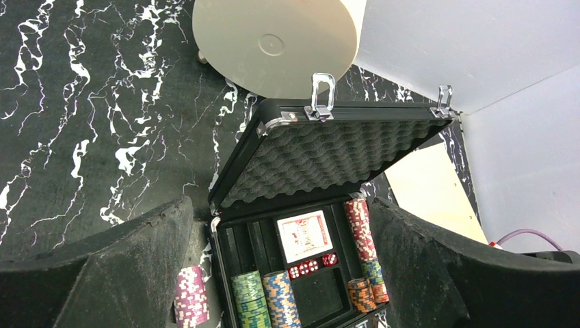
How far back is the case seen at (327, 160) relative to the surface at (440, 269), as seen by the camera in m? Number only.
0.324
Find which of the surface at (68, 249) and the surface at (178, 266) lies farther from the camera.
surface at (178, 266)
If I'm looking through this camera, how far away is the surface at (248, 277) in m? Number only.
0.383
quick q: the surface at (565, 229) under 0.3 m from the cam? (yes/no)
No
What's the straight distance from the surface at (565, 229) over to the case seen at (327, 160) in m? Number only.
0.654
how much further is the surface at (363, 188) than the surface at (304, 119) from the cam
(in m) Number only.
0.346
